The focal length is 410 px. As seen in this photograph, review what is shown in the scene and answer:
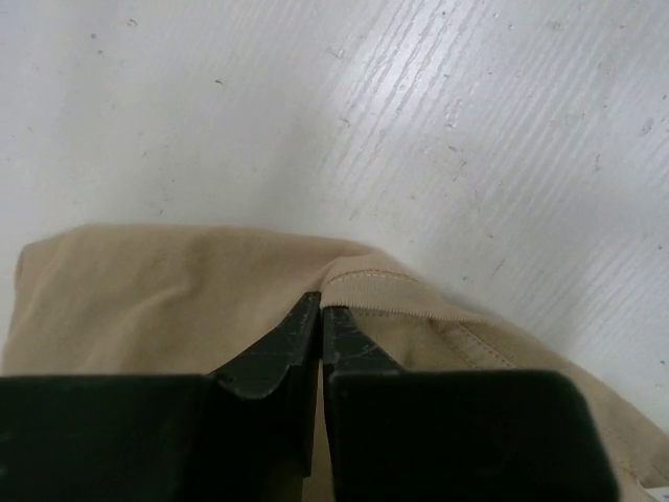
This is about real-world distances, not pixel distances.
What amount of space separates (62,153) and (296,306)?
13.6cm

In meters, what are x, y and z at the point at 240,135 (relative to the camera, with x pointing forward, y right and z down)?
(0.161, -0.038, -0.048)

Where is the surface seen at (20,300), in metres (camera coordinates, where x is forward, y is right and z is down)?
(0.176, -0.138, 0.019)

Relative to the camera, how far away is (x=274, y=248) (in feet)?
0.521

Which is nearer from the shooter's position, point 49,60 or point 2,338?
point 49,60

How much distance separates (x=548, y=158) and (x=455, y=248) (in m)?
0.044

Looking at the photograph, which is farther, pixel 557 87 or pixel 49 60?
pixel 49 60

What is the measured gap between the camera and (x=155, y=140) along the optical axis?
0.553 feet

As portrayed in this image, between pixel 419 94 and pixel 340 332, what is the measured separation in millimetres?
92

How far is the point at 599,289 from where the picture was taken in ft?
0.468

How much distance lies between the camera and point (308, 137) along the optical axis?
6.12 inches

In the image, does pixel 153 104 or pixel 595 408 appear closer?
pixel 595 408

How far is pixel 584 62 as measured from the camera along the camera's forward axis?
0.437ft

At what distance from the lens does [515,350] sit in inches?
5.71

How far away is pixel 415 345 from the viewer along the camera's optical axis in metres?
0.151

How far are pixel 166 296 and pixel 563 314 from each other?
0.150 m

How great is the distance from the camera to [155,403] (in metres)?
0.032
